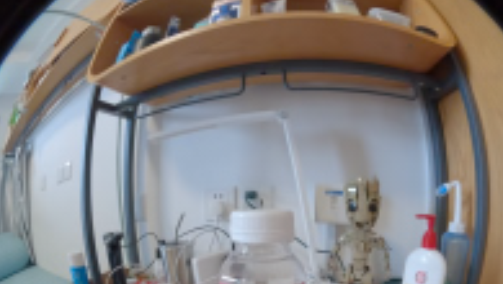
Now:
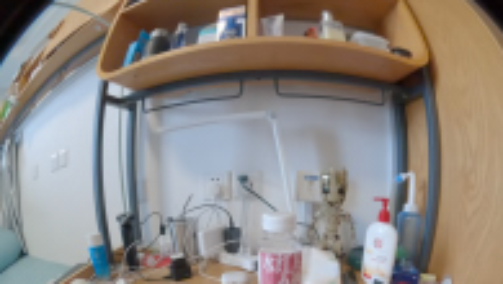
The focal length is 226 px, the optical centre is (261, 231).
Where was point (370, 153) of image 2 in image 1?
[404, 161]
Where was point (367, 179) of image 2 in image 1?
[402, 193]
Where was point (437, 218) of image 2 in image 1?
[486, 238]
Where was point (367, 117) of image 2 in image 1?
[397, 118]
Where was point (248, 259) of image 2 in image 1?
out of view
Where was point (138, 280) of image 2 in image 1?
out of view
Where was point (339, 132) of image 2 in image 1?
[366, 137]
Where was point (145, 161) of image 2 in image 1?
[144, 175]
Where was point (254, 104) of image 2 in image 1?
[263, 106]
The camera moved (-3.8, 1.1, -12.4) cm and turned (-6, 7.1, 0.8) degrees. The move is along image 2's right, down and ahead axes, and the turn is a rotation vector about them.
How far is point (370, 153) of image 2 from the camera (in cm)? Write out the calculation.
In image 1: (404, 161)
Lens distortion: too large to triangulate
Estimated depth ≈ 59.8 cm
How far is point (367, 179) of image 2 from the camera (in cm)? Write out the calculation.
In image 1: (402, 193)
Lens distortion: too large to triangulate
Estimated depth ≈ 61.9 cm
